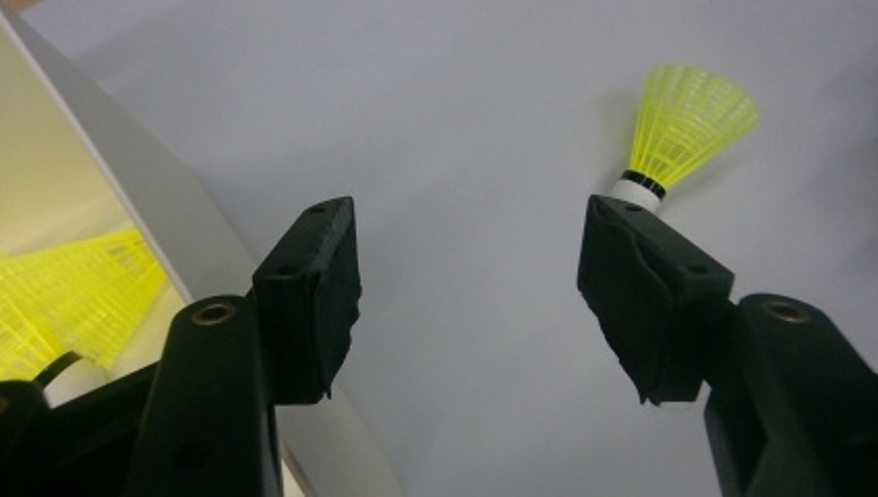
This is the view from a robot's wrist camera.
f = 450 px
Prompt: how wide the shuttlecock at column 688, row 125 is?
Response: Roughly 51mm.

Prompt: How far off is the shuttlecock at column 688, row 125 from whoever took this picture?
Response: Roughly 236mm.

